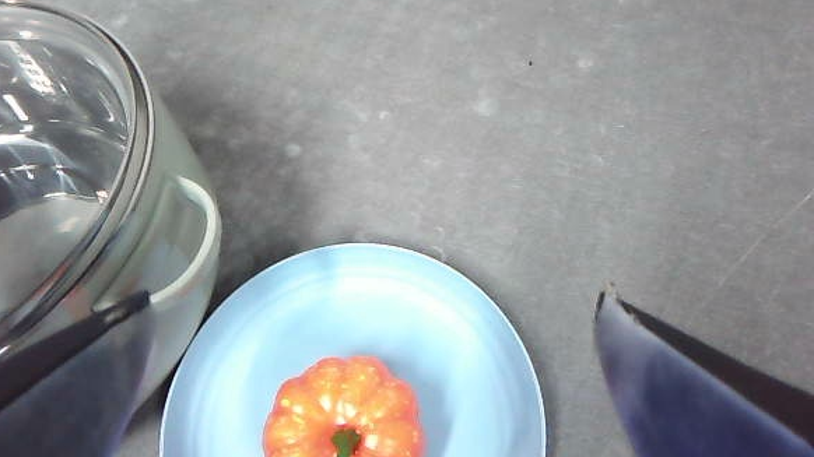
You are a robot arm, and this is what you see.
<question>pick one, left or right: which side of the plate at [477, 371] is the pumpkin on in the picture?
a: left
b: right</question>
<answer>a</answer>
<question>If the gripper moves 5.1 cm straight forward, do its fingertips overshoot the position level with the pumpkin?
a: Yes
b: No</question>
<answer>b</answer>
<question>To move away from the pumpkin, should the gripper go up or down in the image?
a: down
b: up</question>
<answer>b</answer>
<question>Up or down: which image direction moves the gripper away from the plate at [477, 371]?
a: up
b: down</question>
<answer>a</answer>
